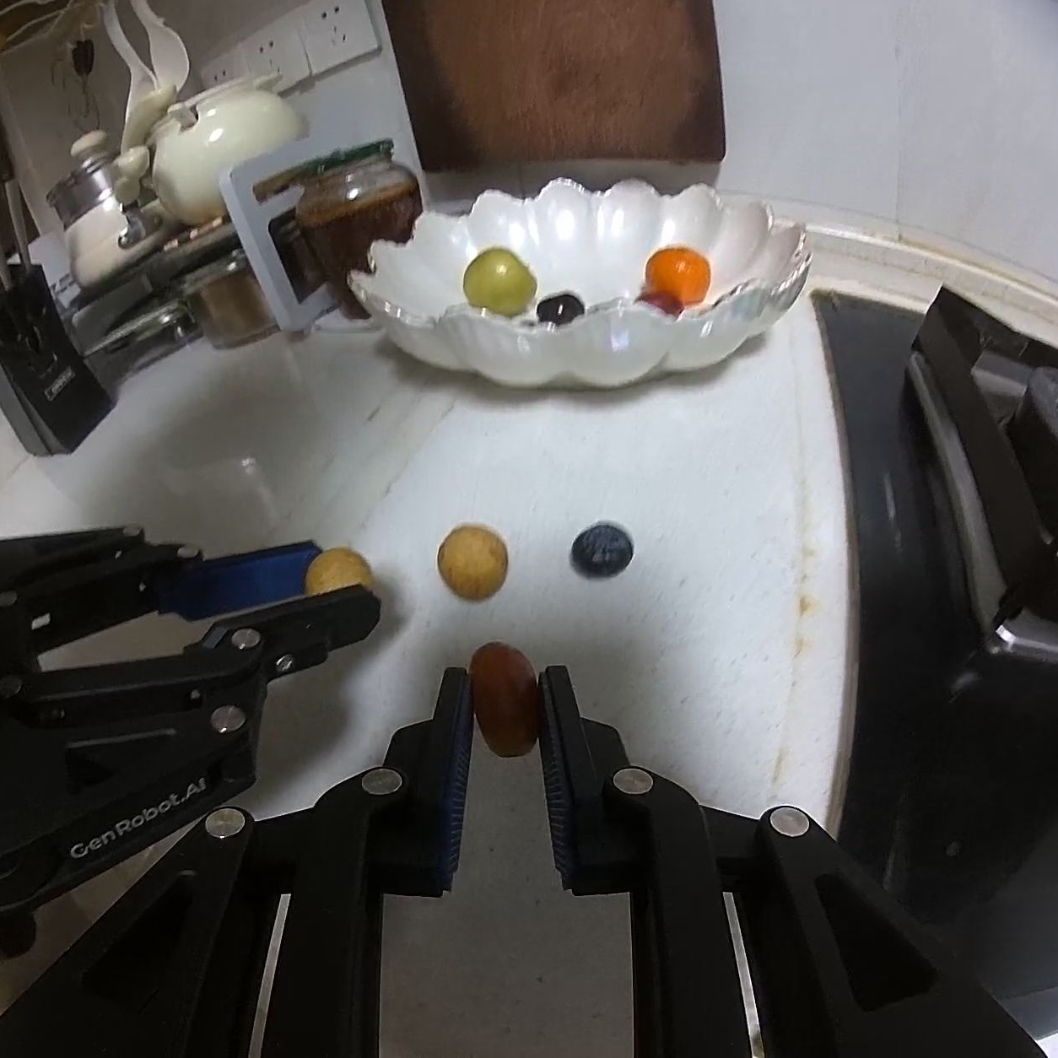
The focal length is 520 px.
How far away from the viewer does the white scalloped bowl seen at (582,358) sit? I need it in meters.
0.215 m

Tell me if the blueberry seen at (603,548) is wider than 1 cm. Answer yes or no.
Yes

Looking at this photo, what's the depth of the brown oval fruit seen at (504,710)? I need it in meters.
0.111 m

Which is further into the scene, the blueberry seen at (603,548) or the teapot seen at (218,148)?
The teapot

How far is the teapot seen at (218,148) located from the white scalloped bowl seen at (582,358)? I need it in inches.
15.4 in

